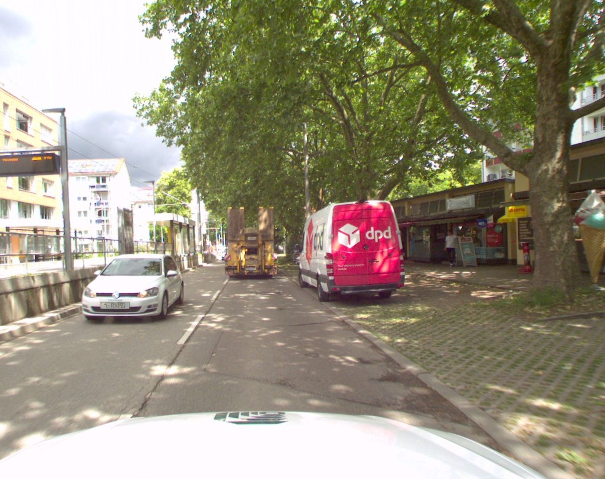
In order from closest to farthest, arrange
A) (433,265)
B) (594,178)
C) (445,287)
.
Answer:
(445,287) < (594,178) < (433,265)

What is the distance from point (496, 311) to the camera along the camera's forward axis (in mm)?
9074

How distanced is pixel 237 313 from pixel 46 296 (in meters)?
4.38

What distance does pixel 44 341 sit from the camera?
22.1 ft

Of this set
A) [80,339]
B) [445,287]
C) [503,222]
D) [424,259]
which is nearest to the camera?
[80,339]

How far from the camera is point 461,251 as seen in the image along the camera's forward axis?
22.2 m

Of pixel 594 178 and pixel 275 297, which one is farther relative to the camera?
pixel 594 178

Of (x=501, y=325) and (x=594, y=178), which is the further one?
(x=594, y=178)

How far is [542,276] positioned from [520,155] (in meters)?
2.66

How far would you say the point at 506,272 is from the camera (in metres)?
17.4

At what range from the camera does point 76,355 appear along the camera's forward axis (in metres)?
5.92

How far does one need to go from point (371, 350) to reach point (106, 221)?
210ft

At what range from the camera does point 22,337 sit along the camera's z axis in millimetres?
6995

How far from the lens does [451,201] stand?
23.9 meters

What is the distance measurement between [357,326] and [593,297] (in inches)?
182

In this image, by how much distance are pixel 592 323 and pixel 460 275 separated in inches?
378

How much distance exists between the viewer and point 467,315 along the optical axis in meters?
8.88

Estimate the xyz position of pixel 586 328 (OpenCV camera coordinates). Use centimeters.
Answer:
(439, 138, 753)

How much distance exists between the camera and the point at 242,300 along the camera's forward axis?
1266cm

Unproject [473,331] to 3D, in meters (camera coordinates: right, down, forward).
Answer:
(2.72, 1.49, 7.57)

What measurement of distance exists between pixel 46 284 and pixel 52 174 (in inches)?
125

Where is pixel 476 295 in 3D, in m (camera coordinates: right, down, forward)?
(4.40, 1.44, 12.02)
